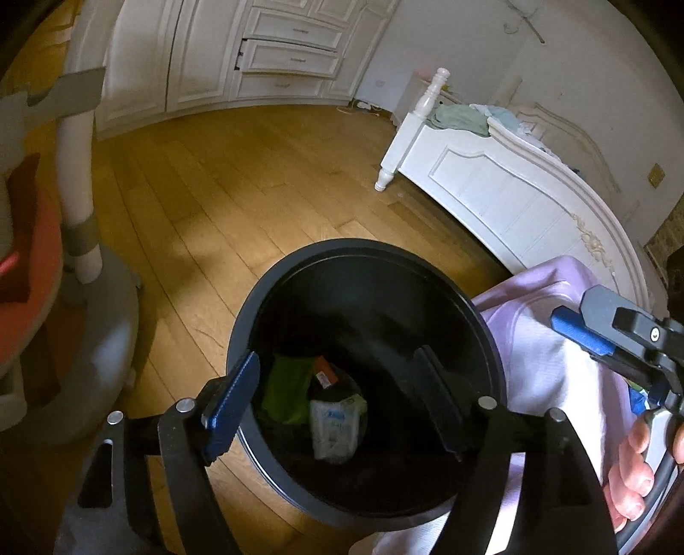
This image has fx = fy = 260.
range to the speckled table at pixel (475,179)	not in this picture
the bed at pixel (505,188) camera depth	88 centimeters
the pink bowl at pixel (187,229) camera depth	pink bowl not found
